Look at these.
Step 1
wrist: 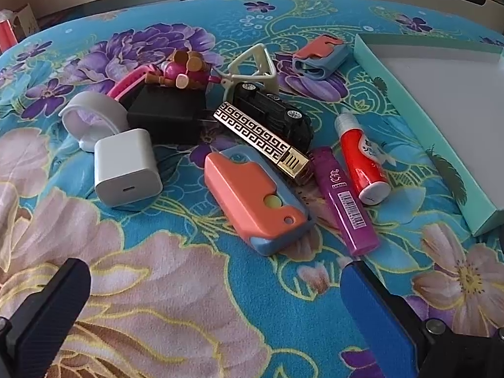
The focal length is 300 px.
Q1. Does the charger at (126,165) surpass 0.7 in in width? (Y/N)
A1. Y.

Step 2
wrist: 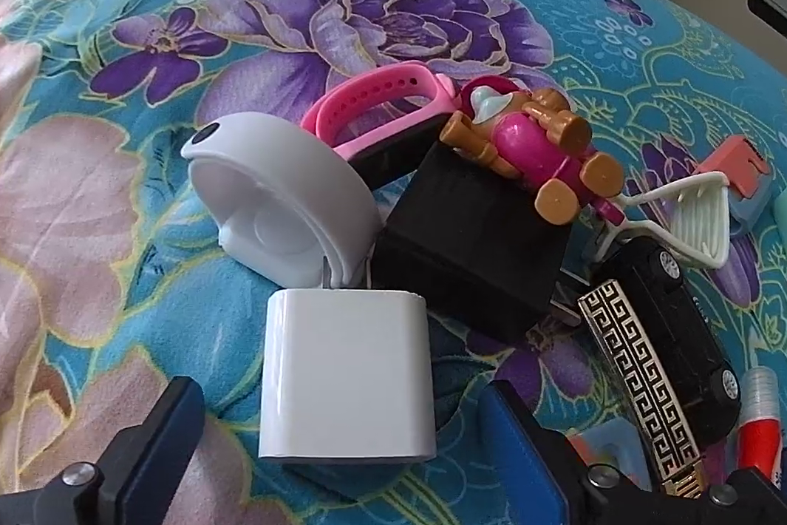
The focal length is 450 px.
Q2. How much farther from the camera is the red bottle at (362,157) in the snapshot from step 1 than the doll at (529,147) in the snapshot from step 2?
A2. 2.2 in.

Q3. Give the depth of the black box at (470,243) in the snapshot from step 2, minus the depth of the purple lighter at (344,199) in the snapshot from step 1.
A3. -1.9 in.

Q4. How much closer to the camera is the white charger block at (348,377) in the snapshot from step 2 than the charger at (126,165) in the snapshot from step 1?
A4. 3.2 in.

